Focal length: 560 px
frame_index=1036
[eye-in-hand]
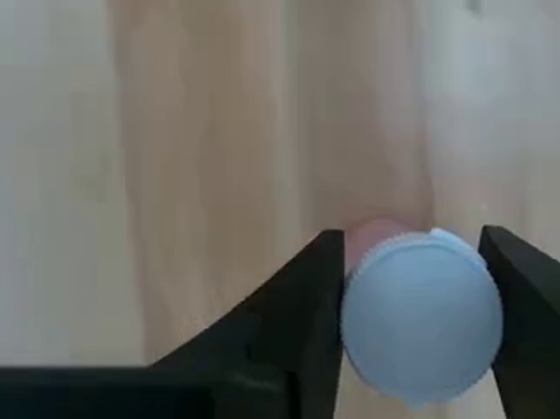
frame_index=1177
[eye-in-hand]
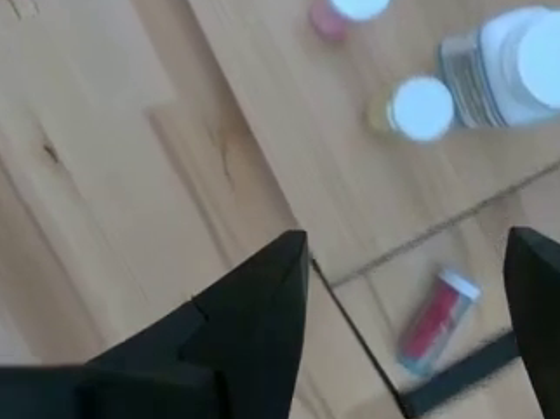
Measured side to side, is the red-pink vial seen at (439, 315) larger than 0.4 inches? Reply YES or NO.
YES
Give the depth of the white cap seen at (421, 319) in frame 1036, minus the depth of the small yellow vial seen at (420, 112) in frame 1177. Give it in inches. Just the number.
-5.8
